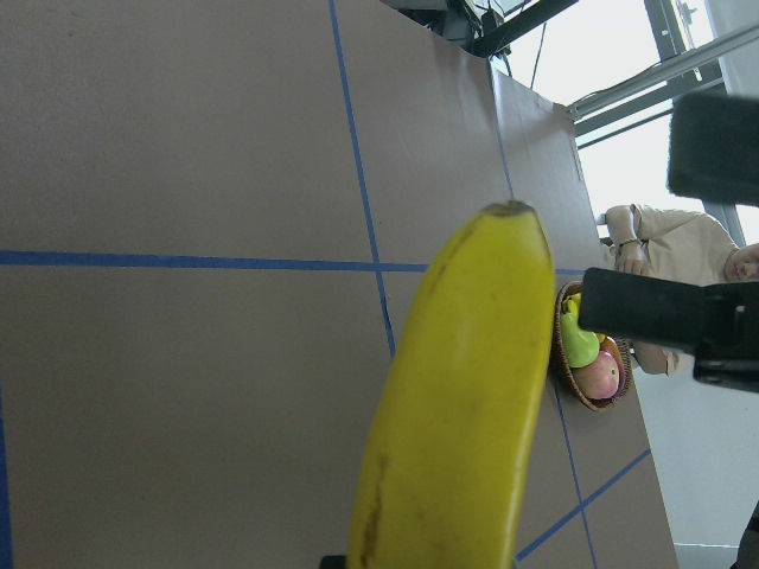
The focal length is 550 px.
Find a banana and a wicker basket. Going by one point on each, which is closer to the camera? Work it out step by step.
Banana: at (446, 453), depth ~ 12.7 cm
Wicker basket: at (560, 366), depth ~ 90.9 cm
Compare the depths: 12.7 < 90.9
Closer: banana
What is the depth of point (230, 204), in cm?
51.8
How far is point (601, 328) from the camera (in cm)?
23.2
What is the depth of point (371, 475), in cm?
13.4
